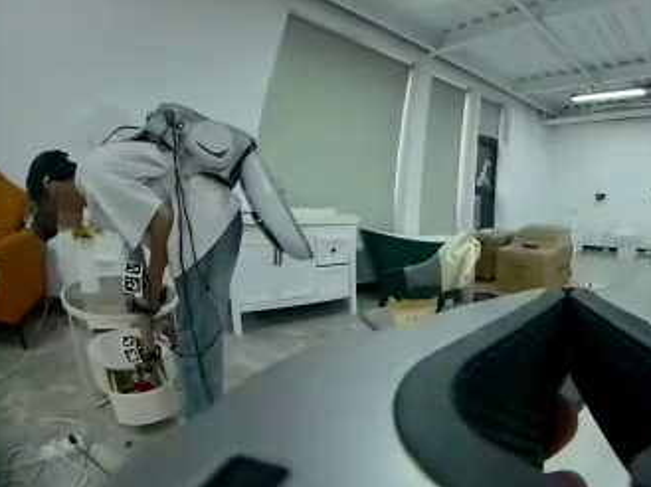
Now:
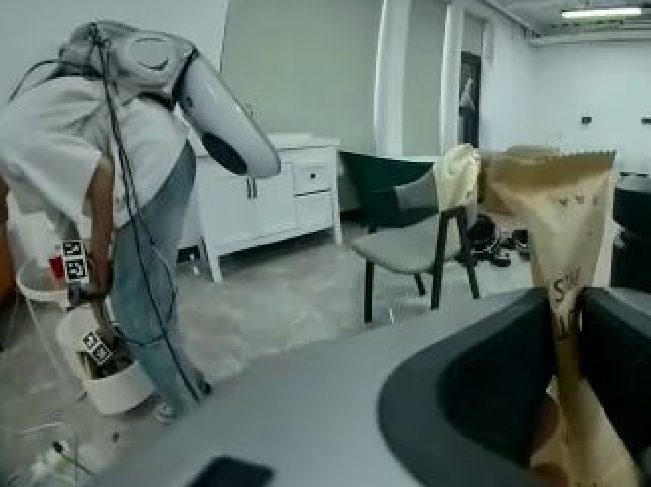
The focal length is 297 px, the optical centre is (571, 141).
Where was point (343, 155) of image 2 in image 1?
[363, 232]
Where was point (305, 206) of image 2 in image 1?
[324, 277]
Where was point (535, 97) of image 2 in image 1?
[550, 177]
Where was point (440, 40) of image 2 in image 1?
[458, 125]
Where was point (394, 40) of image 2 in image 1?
[416, 127]
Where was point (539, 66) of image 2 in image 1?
[553, 146]
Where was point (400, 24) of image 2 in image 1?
[422, 111]
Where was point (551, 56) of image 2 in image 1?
[565, 136]
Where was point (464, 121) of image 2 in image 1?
[480, 201]
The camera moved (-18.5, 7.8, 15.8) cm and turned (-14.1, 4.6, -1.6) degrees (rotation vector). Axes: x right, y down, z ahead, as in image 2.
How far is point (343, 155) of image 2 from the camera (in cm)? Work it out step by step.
Match in image 1: (363, 232)
Lens distortion: too large to triangulate
Depth ≈ 213.8 cm
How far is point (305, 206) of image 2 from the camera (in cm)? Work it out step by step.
Match in image 1: (324, 277)
Lens distortion: too large to triangulate
Depth ≈ 166.2 cm
